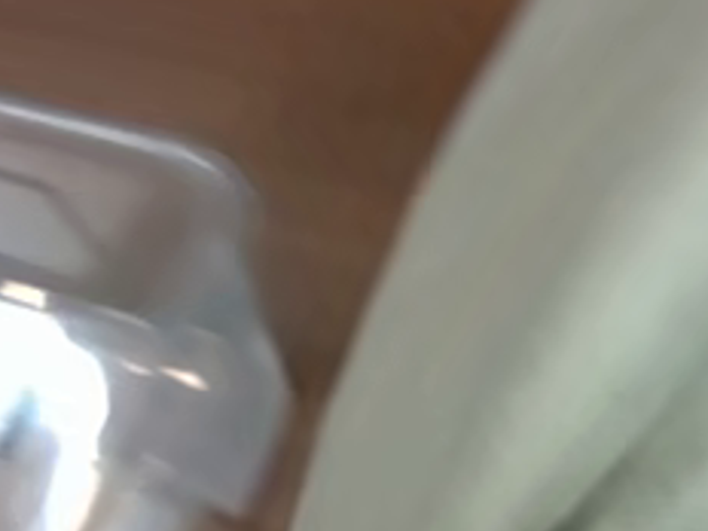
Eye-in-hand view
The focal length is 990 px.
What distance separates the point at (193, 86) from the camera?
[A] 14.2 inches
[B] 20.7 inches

B

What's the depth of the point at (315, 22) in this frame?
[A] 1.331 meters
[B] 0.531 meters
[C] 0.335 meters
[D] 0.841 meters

B

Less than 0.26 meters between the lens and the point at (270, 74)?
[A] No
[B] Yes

A

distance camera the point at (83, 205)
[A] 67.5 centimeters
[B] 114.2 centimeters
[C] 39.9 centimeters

C

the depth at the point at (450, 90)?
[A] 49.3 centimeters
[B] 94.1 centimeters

A

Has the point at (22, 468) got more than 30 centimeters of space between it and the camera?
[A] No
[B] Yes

B

